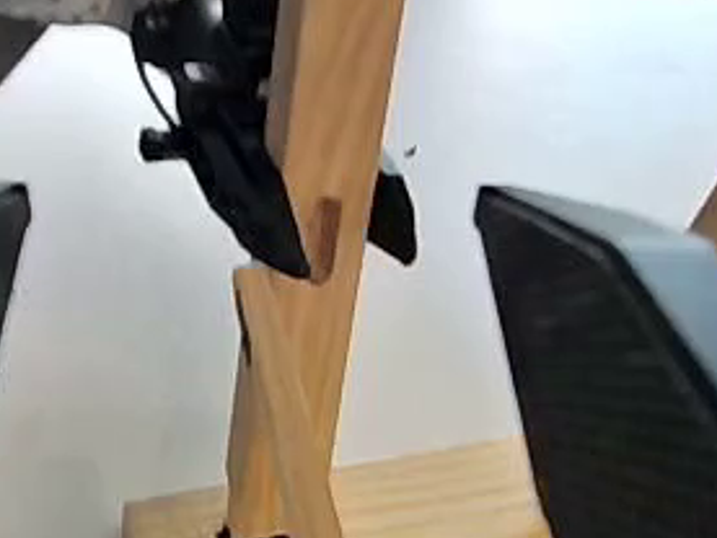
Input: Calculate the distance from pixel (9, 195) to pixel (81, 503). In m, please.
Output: 0.262 meters
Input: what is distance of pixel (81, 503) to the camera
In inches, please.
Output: 12.6 inches
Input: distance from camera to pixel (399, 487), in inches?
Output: 14.1 inches
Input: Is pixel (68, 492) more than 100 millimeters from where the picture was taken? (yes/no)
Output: Yes
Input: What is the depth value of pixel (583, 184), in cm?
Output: 55.1 centimeters
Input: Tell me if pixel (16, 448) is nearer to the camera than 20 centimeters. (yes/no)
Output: No
